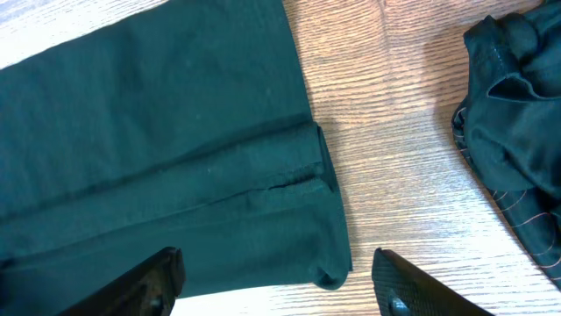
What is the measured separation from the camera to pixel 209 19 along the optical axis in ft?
0.675

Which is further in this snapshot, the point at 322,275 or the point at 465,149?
the point at 322,275

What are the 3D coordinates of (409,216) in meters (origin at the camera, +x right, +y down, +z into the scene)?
(0.100, 0.045, 0.214)

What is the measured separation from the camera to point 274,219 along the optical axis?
0.759 feet

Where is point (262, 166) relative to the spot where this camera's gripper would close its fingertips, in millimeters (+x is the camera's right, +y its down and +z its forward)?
(-12, -28, 123)

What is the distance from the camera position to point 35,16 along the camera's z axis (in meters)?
0.231

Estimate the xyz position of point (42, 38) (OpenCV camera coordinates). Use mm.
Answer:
(-196, -99, 234)

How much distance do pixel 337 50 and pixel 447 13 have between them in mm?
72

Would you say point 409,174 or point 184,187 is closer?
point 409,174

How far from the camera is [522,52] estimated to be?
0.531 ft

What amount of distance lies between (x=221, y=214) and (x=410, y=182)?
0.150 m

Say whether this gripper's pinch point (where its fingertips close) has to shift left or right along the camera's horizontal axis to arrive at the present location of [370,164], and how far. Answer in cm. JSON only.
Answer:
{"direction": "right", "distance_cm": 6.9}

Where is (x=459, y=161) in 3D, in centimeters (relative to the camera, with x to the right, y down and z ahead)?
(12.8, 0.3, 19.9)

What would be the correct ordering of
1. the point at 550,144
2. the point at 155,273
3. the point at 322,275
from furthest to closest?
the point at 322,275 > the point at 550,144 > the point at 155,273

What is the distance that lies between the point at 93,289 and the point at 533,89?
397 millimetres

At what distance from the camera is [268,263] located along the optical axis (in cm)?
24.1

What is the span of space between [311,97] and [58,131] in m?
0.226

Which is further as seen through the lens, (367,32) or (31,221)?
(31,221)

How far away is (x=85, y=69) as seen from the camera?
232mm

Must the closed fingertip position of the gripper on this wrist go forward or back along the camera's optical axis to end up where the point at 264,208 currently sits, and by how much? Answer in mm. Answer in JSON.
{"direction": "forward", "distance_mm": 132}

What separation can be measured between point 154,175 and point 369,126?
177mm

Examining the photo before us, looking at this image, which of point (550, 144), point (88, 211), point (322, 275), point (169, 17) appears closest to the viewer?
point (550, 144)

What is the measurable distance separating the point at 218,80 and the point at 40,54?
159mm

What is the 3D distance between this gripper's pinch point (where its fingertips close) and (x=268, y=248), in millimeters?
151

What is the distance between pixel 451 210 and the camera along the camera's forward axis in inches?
8.17

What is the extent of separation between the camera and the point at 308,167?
0.213m

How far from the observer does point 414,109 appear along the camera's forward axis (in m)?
0.196
